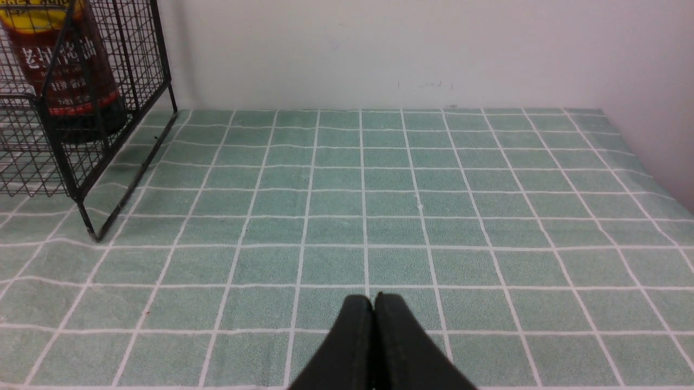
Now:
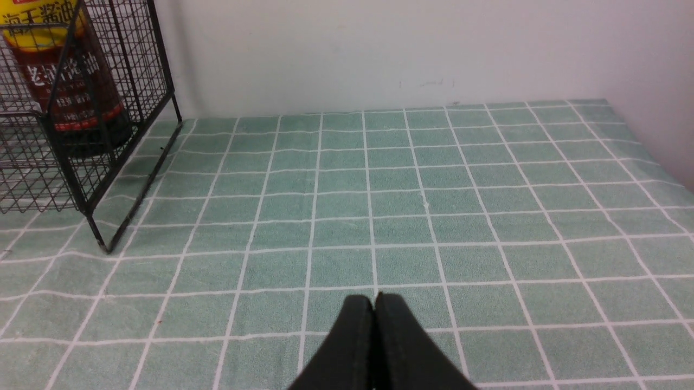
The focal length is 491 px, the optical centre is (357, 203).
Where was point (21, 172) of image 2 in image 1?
[12, 155]
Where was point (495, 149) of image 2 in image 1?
[490, 154]
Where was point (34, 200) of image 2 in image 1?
[25, 184]
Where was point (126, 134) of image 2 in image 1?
[120, 121]
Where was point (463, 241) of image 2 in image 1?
[456, 245]
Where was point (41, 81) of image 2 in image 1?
[36, 64]
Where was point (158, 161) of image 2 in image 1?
[152, 150]
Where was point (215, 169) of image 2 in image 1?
[209, 161]
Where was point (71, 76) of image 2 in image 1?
[67, 60]
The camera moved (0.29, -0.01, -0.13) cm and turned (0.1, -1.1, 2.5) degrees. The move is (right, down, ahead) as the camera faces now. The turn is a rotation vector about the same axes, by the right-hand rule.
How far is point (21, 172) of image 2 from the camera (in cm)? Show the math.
In image 1: (12, 155)
Lens distortion: small
Without the rotation = (12, 155) rotated by (-0.1, 1.1, -2.5) degrees = (24, 171)
Parallax in x = 24 − 21 = 3 px, too small to triangulate
Estimated depth ≈ 46.9 cm
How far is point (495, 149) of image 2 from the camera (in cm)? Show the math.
In image 1: (490, 154)
Lens distortion: small
Without the rotation = (490, 154) rotated by (-0.1, 1.1, -2.5) degrees = (498, 149)
Parallax in x = 498 − 495 = 3 px, too small to triangulate
Estimated depth ≈ 51.2 cm
